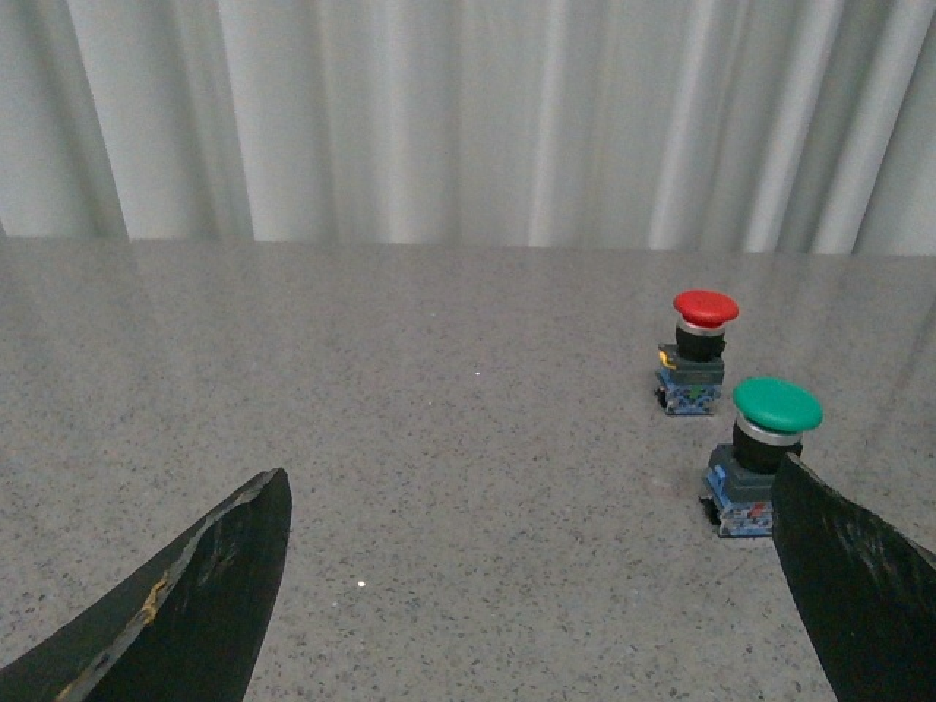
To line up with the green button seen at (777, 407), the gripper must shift right.
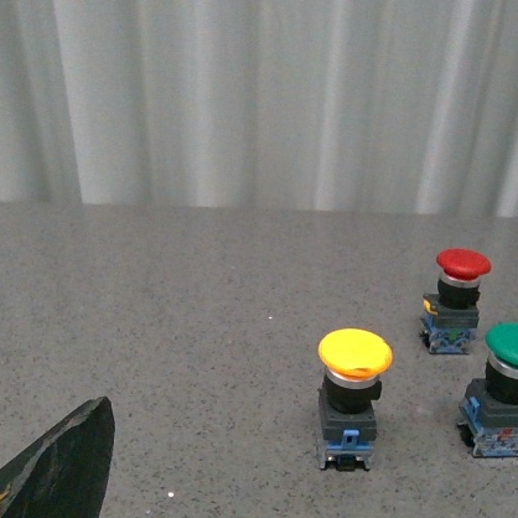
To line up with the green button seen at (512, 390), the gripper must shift right.
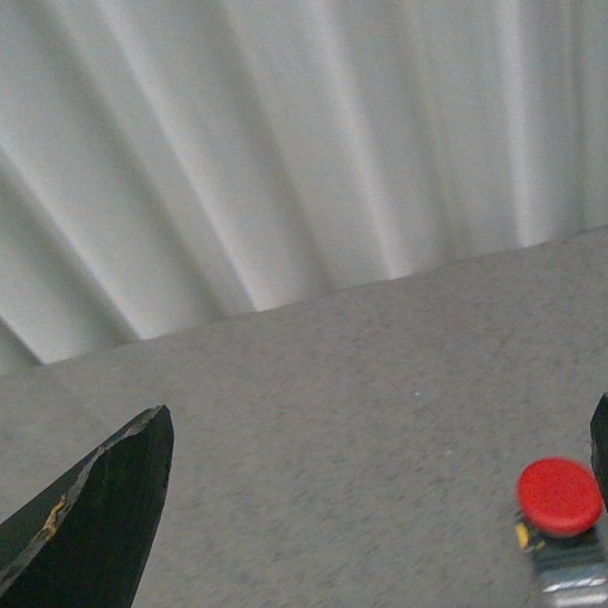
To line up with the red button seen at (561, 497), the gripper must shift right.
